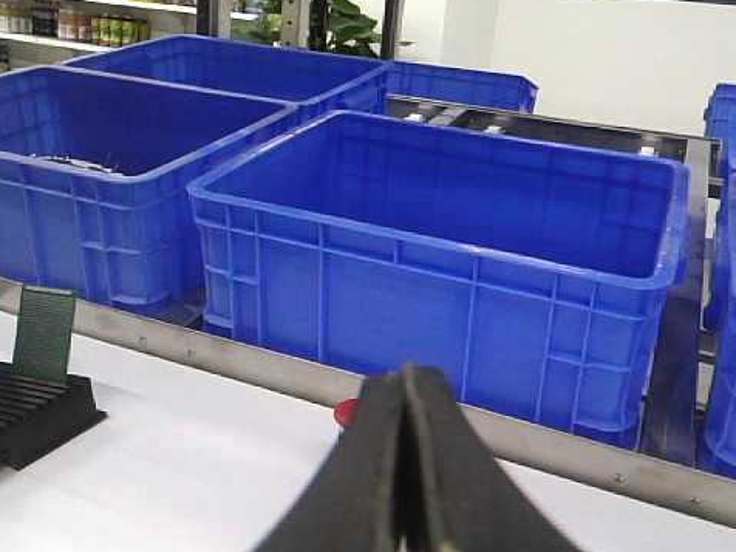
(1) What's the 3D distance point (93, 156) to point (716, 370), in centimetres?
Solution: about 89.8 centimetres
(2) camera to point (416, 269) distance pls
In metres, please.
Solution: about 0.626 metres
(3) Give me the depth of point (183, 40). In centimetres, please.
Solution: about 136.9 centimetres
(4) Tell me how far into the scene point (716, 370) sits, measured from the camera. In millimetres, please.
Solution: about 608 millimetres
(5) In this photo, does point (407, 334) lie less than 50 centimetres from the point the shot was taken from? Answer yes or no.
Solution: no
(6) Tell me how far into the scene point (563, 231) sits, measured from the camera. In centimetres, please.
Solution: about 87.8 centimetres
